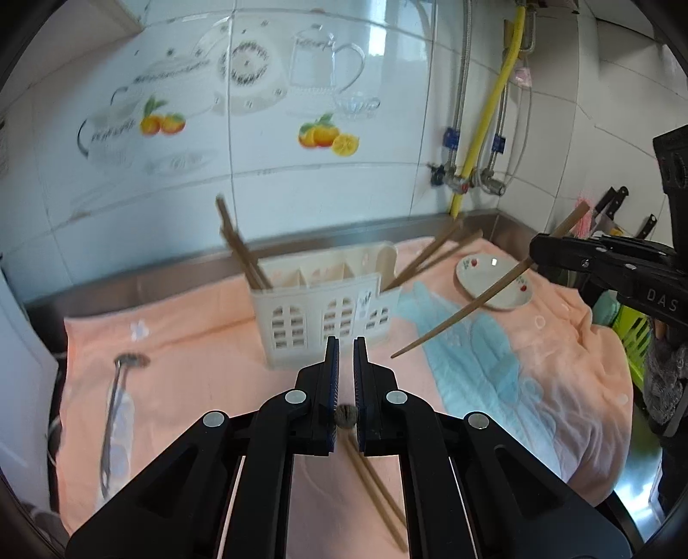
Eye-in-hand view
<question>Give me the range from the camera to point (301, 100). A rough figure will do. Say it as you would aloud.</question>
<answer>thirty-one centimetres</answer>
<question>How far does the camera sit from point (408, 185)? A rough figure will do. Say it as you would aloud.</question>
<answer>forty-eight centimetres</answer>
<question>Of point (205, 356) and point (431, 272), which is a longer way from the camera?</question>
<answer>point (431, 272)</answer>
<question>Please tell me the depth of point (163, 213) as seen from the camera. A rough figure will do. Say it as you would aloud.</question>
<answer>thirty-one centimetres</answer>
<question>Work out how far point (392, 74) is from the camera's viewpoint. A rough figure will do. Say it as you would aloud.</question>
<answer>thirty-three centimetres</answer>
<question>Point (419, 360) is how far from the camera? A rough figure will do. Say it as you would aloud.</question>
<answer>thirty-eight centimetres</answer>
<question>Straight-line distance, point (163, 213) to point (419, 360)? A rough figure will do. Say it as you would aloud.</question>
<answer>forty-four centimetres</answer>
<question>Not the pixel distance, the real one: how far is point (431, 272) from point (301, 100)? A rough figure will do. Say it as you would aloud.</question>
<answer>forty-two centimetres</answer>
